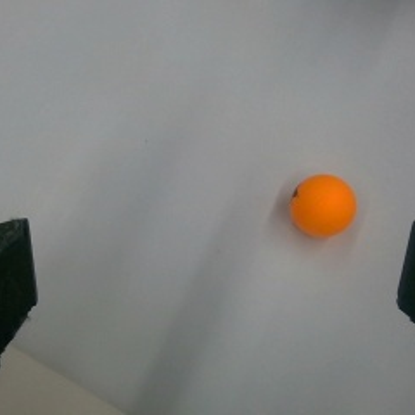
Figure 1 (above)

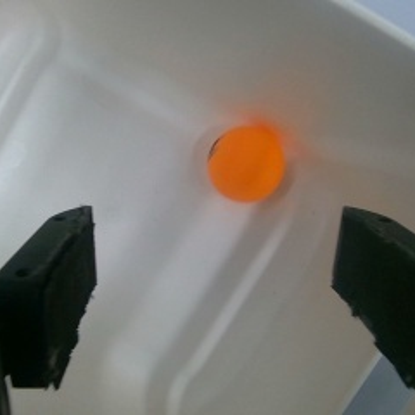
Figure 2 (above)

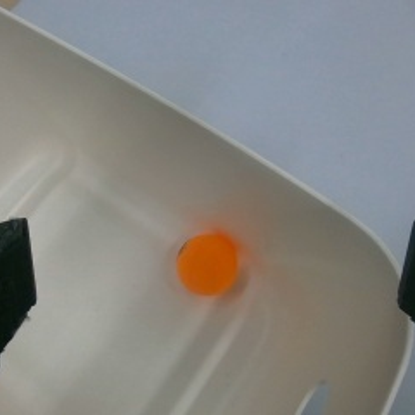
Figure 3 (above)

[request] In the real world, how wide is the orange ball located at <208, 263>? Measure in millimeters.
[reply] 40 millimetres.
